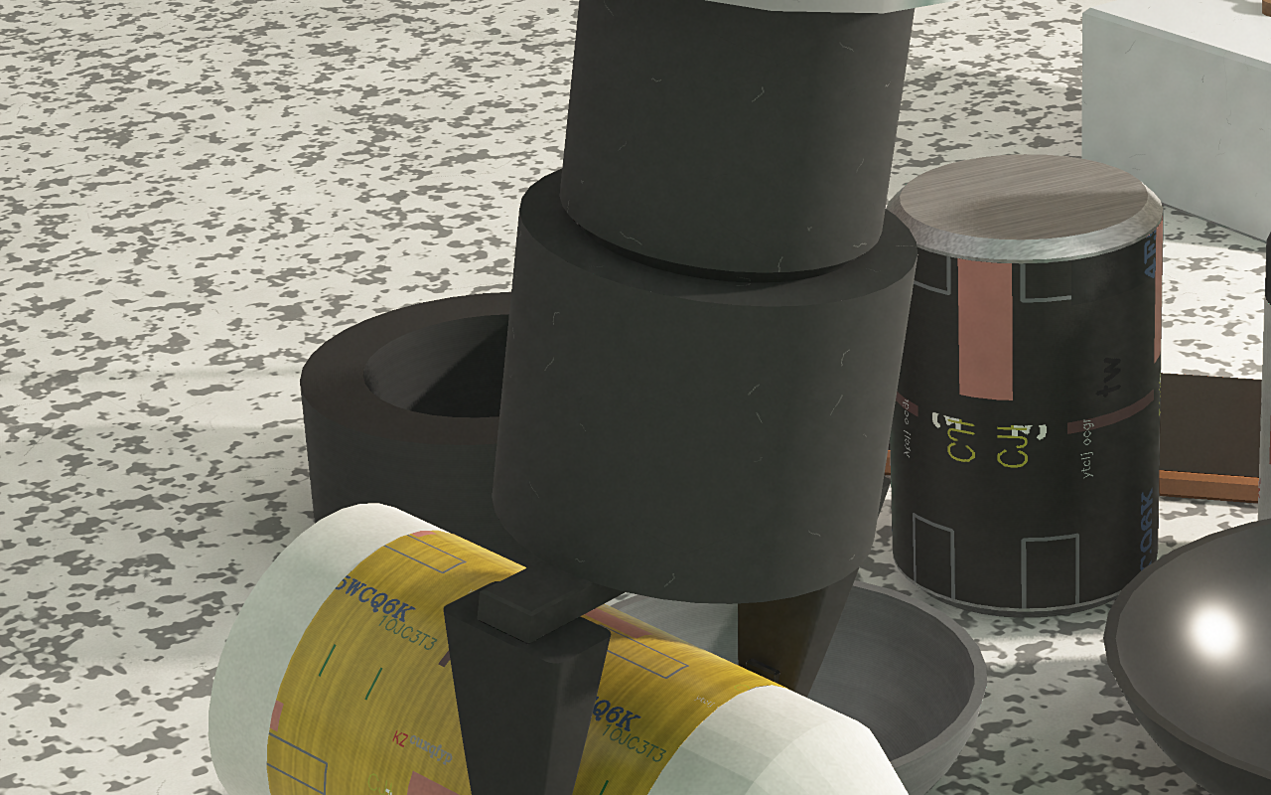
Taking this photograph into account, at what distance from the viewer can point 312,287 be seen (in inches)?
43.33

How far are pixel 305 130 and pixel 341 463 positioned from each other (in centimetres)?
40.7

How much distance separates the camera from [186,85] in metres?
1.324

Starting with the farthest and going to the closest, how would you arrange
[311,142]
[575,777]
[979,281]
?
[311,142] > [979,281] > [575,777]

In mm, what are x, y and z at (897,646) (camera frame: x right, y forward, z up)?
(66, 786, -63)

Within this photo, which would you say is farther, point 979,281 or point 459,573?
point 979,281

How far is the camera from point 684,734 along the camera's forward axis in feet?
1.742

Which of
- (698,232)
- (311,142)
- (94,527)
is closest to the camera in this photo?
(698,232)

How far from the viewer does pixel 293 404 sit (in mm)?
1006

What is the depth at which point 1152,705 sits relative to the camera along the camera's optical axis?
2.469 feet

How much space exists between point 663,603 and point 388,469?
10.8cm

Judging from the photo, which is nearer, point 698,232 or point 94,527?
point 698,232

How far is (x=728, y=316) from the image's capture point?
1.585 ft

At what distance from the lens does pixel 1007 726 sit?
0.793 metres

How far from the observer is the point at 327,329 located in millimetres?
1064

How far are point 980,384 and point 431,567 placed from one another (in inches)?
11.03

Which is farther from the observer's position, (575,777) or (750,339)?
(575,777)

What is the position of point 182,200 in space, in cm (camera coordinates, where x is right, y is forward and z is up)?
(-17.4, 119.2, 7.6)

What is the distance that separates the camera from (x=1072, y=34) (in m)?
1.324

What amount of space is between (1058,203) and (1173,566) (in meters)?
0.105

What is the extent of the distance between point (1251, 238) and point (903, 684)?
37.1 cm

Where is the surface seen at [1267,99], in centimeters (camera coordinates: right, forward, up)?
(21.7, 106.7, 10.2)

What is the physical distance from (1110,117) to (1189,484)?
26.6cm
